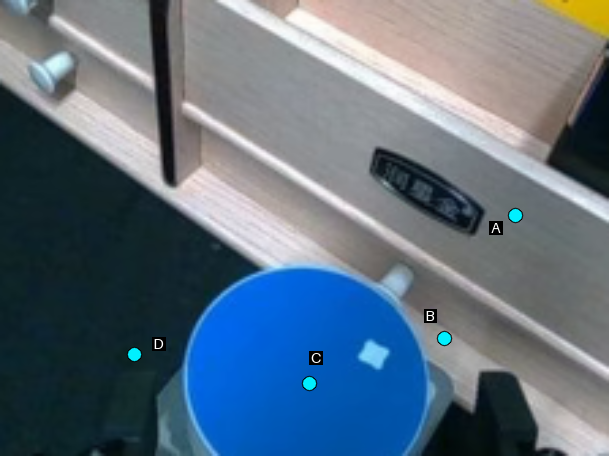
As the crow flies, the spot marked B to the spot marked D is 3.6 in.
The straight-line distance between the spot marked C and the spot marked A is 2.3 in.
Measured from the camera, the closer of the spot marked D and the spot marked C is the spot marked C.
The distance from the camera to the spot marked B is 9.4 in.
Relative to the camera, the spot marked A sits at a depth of 7.0 in.
